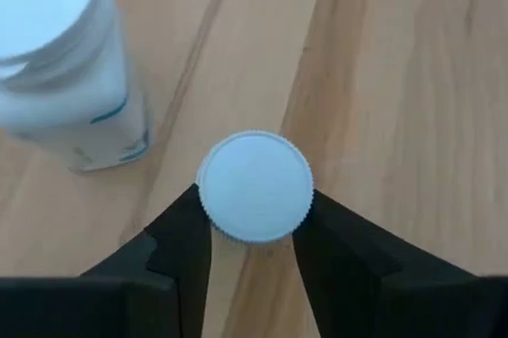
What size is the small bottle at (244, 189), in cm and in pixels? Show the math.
True span: about 2.6 cm
Edge pixels: (202, 204), (310, 168)
Apparent span = sqrt((310 - 202)^2 + (204 - 168)^2) = 114 px
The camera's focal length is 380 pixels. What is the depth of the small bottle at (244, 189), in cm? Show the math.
Depth = focal length * true span / apparent span = 380 * 2.6 / 114 = 8.7 cm
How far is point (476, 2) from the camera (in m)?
0.177
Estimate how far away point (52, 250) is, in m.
0.139
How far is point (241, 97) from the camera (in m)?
0.158
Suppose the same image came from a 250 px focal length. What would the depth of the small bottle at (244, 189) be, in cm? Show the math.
Depth = focal length * true span / apparent span = 250 * 2.6 / 114 = 5.7 cm
